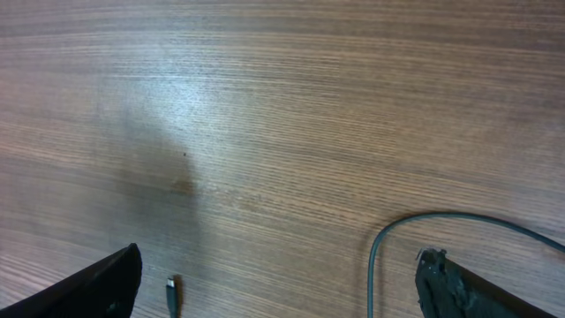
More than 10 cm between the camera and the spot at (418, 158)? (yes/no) Yes.
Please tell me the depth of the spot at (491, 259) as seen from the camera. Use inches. That's 8.2 in.
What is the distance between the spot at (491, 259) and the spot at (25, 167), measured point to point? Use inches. Estimated: 18.4 in.
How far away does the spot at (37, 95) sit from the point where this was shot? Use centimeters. About 31.9 cm from the camera.
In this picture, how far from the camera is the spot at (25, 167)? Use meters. That's 0.325 m.
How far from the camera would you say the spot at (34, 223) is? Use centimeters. About 32.2 cm.
